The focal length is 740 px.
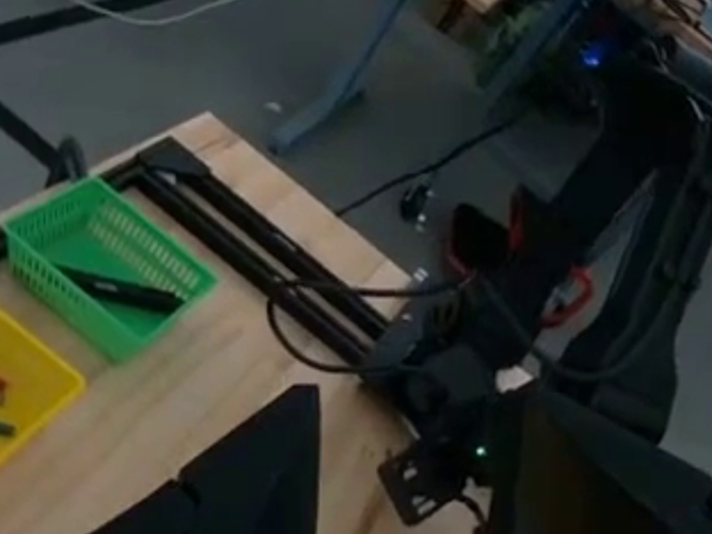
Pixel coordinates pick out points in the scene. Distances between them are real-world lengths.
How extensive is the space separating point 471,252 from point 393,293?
1578mm

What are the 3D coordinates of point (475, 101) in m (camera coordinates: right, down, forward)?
(0.549, -0.754, 3.412)

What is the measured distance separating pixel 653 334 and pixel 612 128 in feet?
0.597

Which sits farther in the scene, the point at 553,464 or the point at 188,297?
the point at 188,297

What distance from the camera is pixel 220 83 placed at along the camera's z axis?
256.5 centimetres

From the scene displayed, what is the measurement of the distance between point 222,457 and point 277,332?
659 mm

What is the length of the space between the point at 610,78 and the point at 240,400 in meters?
0.410

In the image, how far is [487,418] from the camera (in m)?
0.585

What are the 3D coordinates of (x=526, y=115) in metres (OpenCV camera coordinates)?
(0.759, -0.674, 3.318)

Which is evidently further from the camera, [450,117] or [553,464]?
[450,117]

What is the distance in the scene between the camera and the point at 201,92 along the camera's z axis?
8.107 ft

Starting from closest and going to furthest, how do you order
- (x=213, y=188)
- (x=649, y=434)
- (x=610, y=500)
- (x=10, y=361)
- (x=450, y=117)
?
(x=610, y=500), (x=649, y=434), (x=10, y=361), (x=213, y=188), (x=450, y=117)

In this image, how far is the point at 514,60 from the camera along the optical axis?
2.241 m

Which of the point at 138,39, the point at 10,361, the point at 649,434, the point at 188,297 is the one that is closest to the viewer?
the point at 649,434

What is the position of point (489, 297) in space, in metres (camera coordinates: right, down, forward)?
(0.118, 0.028, 0.653)

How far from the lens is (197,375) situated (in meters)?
0.658

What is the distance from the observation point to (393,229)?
240.1 cm

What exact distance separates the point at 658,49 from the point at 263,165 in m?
0.491

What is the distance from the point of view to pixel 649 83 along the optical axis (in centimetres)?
53.9

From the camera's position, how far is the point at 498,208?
2.747 meters

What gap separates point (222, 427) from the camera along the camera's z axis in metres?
0.636

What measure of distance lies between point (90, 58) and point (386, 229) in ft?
3.471

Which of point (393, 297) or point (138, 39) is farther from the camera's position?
point (138, 39)
